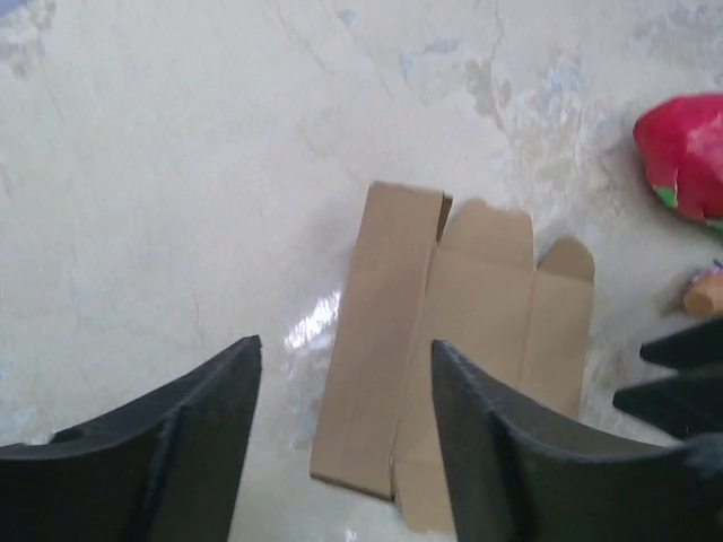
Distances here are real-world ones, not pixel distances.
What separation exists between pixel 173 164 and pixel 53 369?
0.18 meters

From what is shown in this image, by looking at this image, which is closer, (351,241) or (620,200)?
(351,241)

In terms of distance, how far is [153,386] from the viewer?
328 millimetres

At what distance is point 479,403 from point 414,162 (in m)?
0.32

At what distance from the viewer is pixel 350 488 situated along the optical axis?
24.1cm

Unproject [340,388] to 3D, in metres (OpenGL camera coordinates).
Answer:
(-0.016, -0.065, -0.251)

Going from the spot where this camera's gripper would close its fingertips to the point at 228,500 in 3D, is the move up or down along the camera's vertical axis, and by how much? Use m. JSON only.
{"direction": "down", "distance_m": 0.033}

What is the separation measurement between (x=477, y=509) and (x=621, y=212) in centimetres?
38.7

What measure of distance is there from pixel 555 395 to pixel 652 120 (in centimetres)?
23.7

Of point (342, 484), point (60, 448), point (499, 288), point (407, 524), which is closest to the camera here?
point (60, 448)

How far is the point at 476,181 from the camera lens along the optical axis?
387 millimetres

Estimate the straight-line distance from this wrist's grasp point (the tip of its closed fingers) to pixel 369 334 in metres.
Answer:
0.11

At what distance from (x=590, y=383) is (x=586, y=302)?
0.07 meters

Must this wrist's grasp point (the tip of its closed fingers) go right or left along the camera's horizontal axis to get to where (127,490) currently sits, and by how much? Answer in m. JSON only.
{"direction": "left", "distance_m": 0.027}

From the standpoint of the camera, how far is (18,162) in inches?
13.75

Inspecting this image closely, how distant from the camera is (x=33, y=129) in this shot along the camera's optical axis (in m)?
0.35

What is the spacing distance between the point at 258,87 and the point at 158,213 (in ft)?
0.46

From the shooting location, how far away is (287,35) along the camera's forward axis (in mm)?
395

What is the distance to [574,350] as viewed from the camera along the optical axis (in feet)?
1.20

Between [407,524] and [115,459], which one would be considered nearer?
[115,459]

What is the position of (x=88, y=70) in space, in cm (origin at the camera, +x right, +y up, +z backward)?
(-23.8, 17.3, -37.0)

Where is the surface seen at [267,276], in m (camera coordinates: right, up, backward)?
(-0.081, -0.001, -0.352)

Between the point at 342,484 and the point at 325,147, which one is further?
the point at 325,147

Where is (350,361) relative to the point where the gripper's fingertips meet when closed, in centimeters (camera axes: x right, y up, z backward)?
(-0.2, -2.6, -10.5)

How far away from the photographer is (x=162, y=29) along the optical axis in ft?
1.26

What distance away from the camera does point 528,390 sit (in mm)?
355

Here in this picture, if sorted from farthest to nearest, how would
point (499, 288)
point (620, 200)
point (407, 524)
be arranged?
point (620, 200) > point (499, 288) > point (407, 524)
